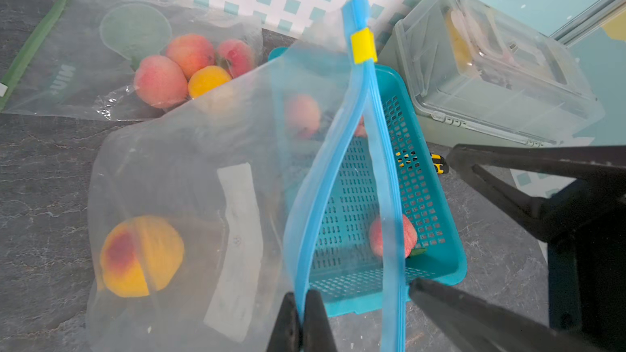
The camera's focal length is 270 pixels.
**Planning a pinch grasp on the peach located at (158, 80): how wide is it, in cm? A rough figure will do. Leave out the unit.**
7

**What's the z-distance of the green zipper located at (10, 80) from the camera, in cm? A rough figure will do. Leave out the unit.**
35

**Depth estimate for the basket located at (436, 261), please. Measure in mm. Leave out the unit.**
408

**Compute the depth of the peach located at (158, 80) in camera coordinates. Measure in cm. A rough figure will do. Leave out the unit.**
37

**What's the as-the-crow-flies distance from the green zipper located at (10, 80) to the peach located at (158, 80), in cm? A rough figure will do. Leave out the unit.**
18

